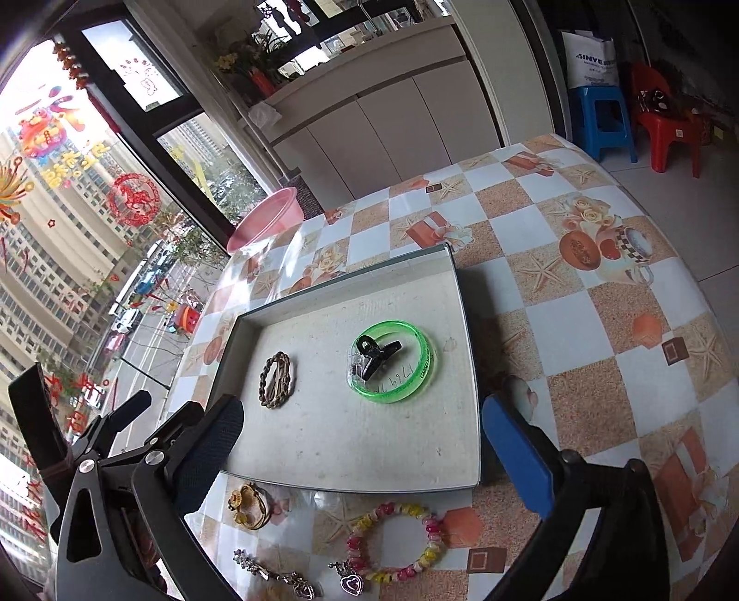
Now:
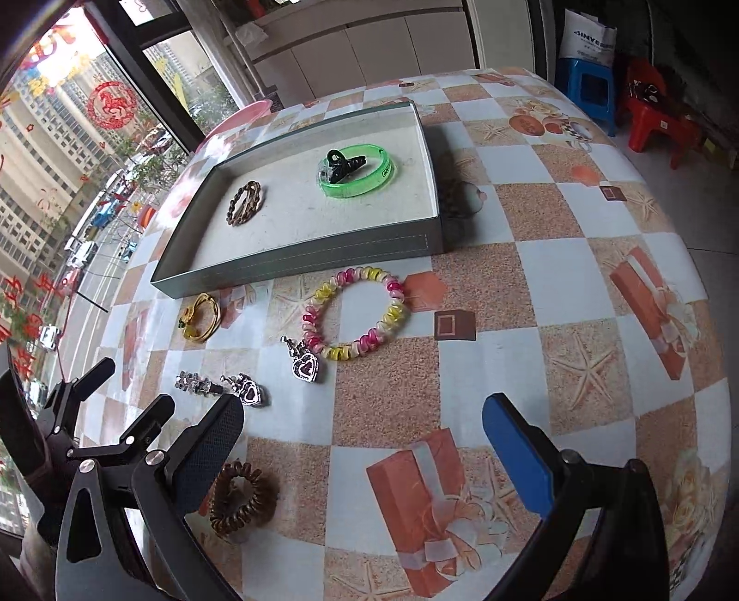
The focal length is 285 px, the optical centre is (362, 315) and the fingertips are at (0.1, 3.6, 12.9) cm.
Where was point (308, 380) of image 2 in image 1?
[355, 594]
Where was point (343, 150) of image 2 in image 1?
[374, 329]
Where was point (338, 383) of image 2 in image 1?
[381, 595]
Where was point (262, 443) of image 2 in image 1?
out of view
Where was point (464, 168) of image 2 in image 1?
[513, 350]
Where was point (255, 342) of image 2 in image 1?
[304, 546]
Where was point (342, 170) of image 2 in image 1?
[375, 361]
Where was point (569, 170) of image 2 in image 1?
[630, 326]
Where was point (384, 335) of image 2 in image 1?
[421, 570]
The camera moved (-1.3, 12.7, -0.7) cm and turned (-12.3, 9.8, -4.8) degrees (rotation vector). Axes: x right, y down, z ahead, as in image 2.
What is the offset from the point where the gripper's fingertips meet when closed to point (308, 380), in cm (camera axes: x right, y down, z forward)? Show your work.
Same point in image 1: (355, 594)
Lens distortion: too large to triangulate
Depth by eye ≈ 17.7 cm
Right of the camera ≈ -3.4 cm
Down from the camera ≈ 4.2 cm
Offset = (right, down, depth) - fingertips = (-3.4, 4.2, 17.7) - (0.1, 3.6, 12.9) = (-3.5, 0.6, 4.8) cm
Is that point where the fingertips would close? no
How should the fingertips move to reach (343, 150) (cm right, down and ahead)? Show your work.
Same point in image 1: (374, 329)
Lens distortion: too large to triangulate
Depth by eye ≈ 26.8 cm
Right of the camera ≈ -2.0 cm
Down from the camera ≈ -17.8 cm
Offset = (right, down, depth) - fingertips = (-2.0, -17.8, 26.8) - (0.1, 3.6, 12.9) = (-2.1, -21.4, 13.9) cm
Is that point where the fingertips would close? no
